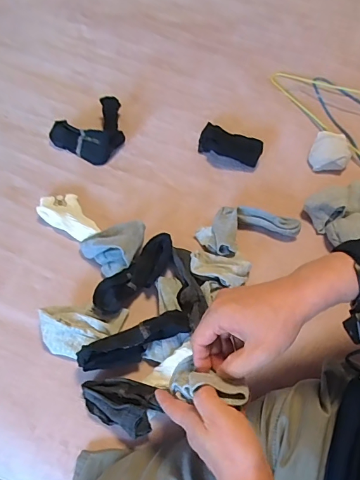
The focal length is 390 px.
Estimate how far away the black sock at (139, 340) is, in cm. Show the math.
Edges: (79, 366), (189, 321)
Real size ≈ 17.0 cm
Apparent size = √((189 − 79)² + (366 − 321)²) = 119 px
Depth = focal length × real size / apparent size = 390 × 17.0 / 119 = 55.7 cm
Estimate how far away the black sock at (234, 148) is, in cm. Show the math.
Edges: (200, 136), (260, 157)
Real size ≈ 12.7 cm
Apparent size = √((260 − 200)² + (157 − 136)²) = 64 px
Depth = focal length × real size / apparent size = 390 × 12.7 / 64 = 77.4 cm
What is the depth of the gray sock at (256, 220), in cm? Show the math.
Edges: (201, 246), (298, 220)
Real size ≈ 17.5 cm
Apparent size = √((298 − 201)² + (246 − 220)²) = 100 px
Depth = focal length × real size / apparent size = 390 × 17.5 / 100 = 68.2 cm
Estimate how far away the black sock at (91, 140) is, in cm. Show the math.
Edges: (48, 136), (125, 136)
Real size ≈ 15.1 cm
Apparent size = 125 − 48 = 77 px
Depth = focal length × real size / apparent size = 390 × 15.1 / 77 = 76.5 cm
